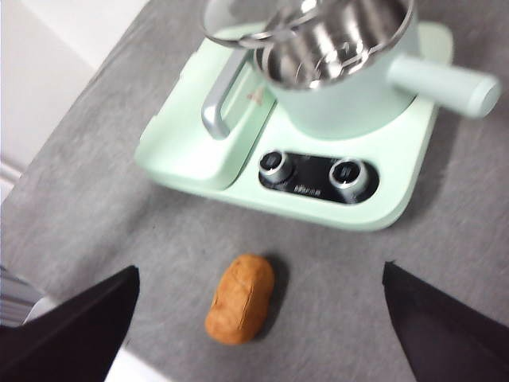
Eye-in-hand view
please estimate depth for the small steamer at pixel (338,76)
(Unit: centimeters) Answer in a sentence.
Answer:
The camera sees the small steamer at pixel (338,76) at a depth of 30.0cm.
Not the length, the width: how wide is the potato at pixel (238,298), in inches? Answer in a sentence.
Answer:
The width of the potato at pixel (238,298) is 2.3in.
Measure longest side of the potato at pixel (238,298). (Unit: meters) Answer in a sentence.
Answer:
The maximum extent of the potato at pixel (238,298) is roughly 0.091m.
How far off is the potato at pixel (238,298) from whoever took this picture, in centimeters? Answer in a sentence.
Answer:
Along the camera's viewing axis, the potato at pixel (238,298) is 34.9cm out.
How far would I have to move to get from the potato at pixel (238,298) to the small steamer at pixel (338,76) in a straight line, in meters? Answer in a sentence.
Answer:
A string stretched from the potato at pixel (238,298) to the small steamer at pixel (338,76) would measure 0.223m.
